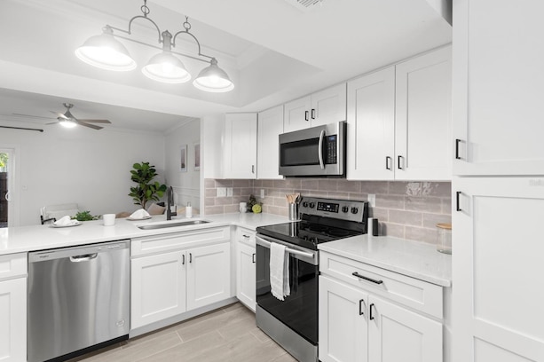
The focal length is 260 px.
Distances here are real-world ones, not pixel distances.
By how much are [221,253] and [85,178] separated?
15.6 ft

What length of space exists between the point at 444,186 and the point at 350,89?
0.95m

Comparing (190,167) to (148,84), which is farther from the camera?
(190,167)

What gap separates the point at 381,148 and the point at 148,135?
247 inches

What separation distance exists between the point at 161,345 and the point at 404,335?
1.88m

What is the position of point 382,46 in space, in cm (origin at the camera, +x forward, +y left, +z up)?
(153, -65, 79)

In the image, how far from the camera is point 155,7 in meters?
1.84

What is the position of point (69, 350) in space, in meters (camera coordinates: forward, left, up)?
(1.94, 1.48, -1.24)

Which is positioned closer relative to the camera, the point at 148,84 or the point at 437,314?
the point at 437,314

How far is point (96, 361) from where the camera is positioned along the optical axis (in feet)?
6.51

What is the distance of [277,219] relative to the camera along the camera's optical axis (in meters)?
2.89

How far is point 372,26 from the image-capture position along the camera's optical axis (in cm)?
134

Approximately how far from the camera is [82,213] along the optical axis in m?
4.75

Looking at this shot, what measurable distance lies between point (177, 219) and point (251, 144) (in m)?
1.19

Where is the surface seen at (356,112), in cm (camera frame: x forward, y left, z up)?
(196, -63, 51)

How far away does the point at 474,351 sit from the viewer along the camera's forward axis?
3.59 feet

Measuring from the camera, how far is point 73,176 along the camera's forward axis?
5641 mm

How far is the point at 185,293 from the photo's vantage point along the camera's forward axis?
2472 millimetres

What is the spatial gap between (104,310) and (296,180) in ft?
6.85

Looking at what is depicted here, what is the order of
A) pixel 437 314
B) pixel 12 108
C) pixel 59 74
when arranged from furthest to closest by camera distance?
pixel 12 108
pixel 59 74
pixel 437 314

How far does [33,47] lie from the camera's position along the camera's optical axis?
1730 mm

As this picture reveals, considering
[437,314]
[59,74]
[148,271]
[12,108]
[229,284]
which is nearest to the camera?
[437,314]
